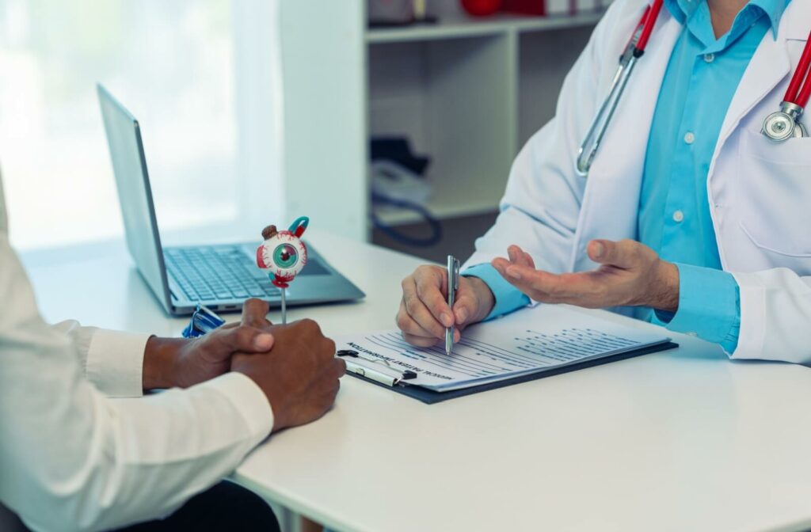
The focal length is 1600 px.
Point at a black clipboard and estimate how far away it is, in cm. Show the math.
Position in the image: (516, 380)
Opposite edges: (346, 373), (677, 346)
Span in pixels = √((677 - 346)² + (373 - 346)²) = 332 px
Actual span ≈ 32.1 cm
Distance = focal length × actual span / span in pixels = 1600 × 32.1 / 332 = 154.7 cm
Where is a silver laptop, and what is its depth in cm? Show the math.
Position in the image: (202, 262)
Opposite edges: (97, 87), (358, 298)
Span in pixels = √((358 - 97)² + (298 - 87)²) = 336 px
Actual span ≈ 39.6 cm
Distance = focal length × actual span / span in pixels = 1600 × 39.6 / 336 = 188.6 cm
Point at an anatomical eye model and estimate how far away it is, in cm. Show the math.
Position in the image: (283, 256)
Opposite edges: (281, 322), (297, 218)
Span in pixels = √((297 - 281)² + (322 - 218)²) = 105 px
Actual span ≈ 10.5 cm
Distance = focal length × actual span / span in pixels = 1600 × 10.5 / 105 = 160.0 cm
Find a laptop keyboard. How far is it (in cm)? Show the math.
Position in the image: (217, 273)
Opposite edges: (166, 263), (278, 289)
Span in pixels = √((278 - 166)² + (289 - 263)²) = 115 px
Actual span ≈ 14.0 cm
Distance = focal length × actual span / span in pixels = 1600 × 14.0 / 115 = 194.8 cm
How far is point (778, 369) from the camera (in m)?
1.632
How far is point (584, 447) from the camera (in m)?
1.435
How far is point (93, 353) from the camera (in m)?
1.561
